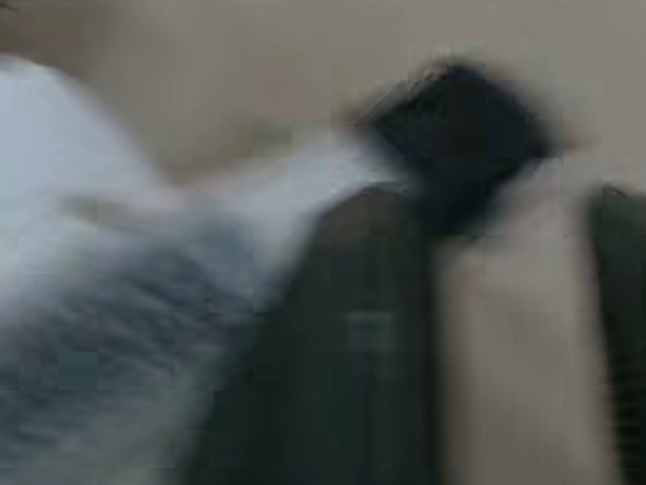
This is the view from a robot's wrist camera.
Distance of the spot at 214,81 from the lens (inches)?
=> It's 6.9 inches away.
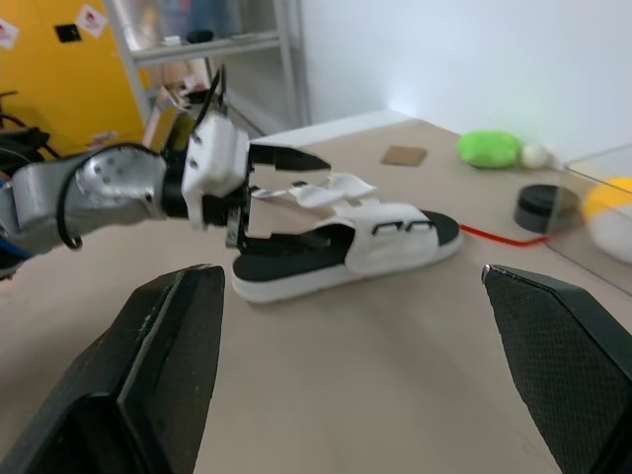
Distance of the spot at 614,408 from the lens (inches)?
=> It's 2.4 inches away.
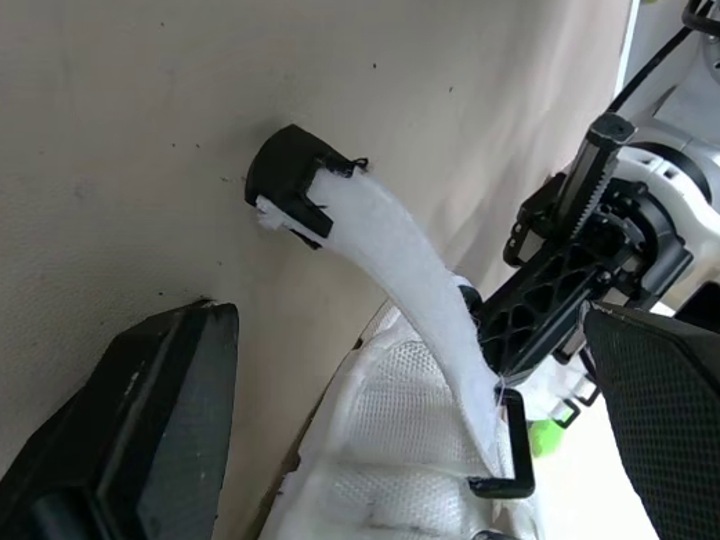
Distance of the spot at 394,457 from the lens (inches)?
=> It's 5.7 inches away.
